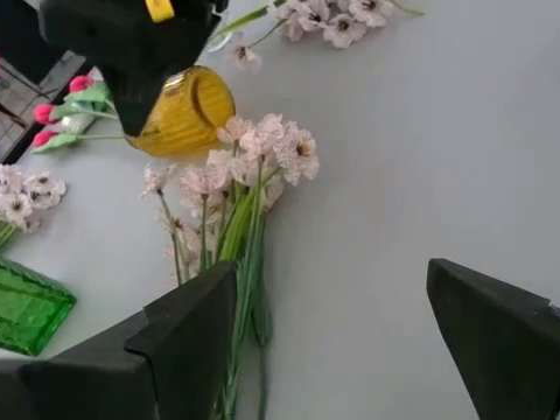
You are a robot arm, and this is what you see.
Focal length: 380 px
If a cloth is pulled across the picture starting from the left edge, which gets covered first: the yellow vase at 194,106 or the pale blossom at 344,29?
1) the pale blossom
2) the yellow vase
2
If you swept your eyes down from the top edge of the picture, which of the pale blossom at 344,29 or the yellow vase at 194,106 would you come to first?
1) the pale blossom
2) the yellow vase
1
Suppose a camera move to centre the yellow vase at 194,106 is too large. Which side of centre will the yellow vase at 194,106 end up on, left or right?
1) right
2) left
1
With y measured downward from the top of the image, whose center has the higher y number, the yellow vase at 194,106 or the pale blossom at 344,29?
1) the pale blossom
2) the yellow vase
2
